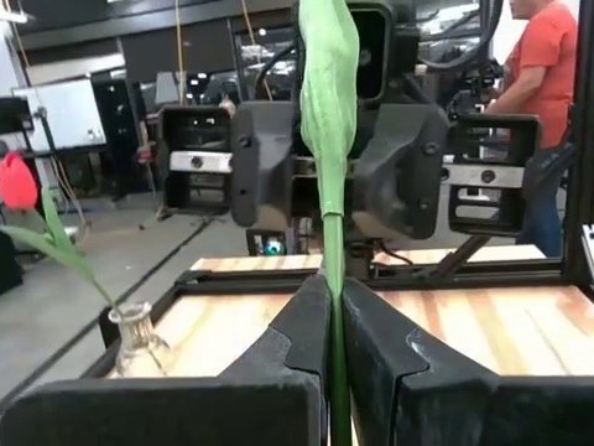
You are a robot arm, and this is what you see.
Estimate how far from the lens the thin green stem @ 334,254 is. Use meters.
Close to 0.104 meters.

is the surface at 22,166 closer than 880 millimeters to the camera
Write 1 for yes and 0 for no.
1

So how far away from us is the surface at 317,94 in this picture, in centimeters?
I'd estimate 11.3 centimeters.

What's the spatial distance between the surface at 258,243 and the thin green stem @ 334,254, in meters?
My estimate is 2.324 meters.

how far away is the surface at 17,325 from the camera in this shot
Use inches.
Around 102.6 inches.

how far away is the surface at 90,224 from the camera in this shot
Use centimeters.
480.2 centimeters or so.

